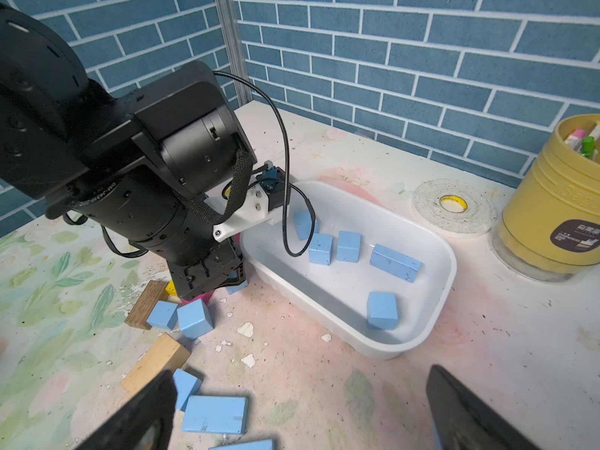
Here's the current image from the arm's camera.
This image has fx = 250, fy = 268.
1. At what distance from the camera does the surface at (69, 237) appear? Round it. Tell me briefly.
The surface at (69, 237) sits about 45 cm away.
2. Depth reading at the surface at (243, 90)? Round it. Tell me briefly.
Estimated at 77 cm.
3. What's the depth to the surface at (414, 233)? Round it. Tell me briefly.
I'd say 33 cm.
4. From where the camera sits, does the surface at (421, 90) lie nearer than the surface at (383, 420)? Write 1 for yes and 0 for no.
0
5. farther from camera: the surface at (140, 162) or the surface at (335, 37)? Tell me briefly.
the surface at (335, 37)
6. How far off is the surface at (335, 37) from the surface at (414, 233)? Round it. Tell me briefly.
I get 43 cm.
